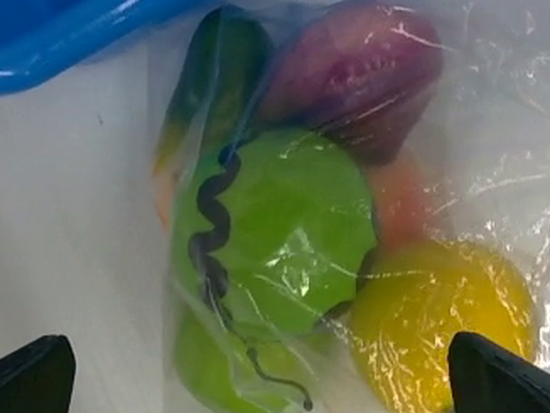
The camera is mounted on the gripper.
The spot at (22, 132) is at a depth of 36.7 cm.
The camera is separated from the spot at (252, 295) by 22.8 cm.
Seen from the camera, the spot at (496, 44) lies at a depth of 36.5 cm.
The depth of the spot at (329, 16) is 26.1 cm.
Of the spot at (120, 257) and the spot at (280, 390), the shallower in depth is the spot at (280, 390).
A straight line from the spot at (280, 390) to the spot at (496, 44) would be 22.3 cm long.
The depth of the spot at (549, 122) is 36.5 cm.
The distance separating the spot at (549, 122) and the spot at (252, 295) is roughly 22.1 cm.
